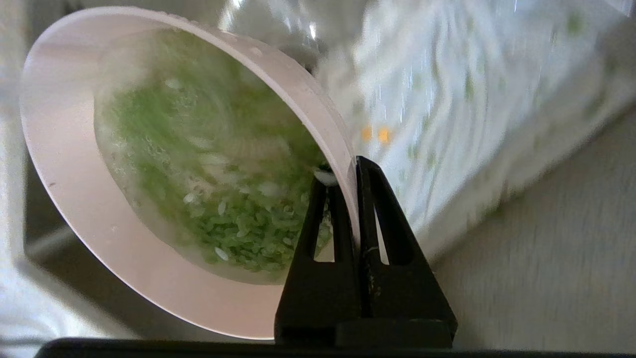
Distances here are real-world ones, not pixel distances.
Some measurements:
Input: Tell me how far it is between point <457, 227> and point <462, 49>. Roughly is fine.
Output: 20 centimeters
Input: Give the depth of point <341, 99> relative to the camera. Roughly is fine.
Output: 36 centimeters
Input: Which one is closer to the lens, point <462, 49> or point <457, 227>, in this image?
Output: point <462, 49>
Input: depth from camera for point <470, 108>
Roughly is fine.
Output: 35 centimeters
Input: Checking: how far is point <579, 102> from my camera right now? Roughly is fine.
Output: 32 centimeters
